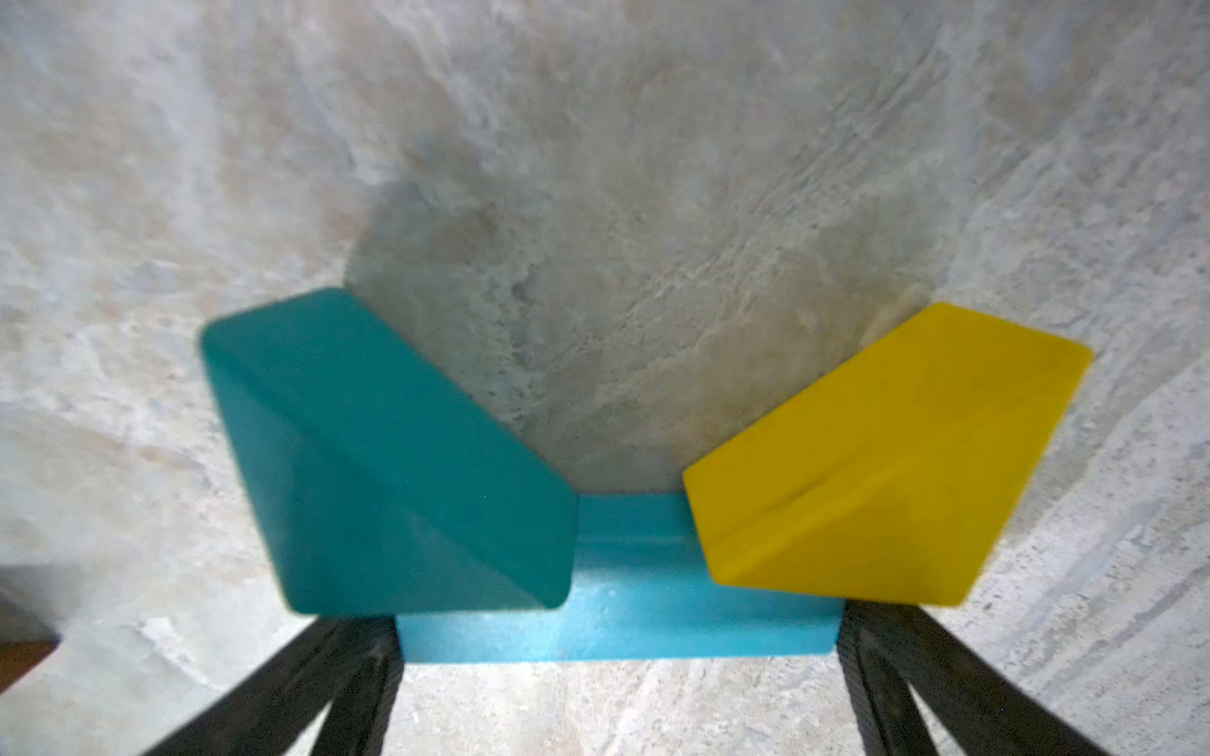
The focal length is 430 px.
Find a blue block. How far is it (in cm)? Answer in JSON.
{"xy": [645, 607], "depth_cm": 8.3}
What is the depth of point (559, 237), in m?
0.07
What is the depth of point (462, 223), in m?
0.07
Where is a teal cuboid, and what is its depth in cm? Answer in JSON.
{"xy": [413, 513], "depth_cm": 6.1}
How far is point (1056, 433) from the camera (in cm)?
9.4
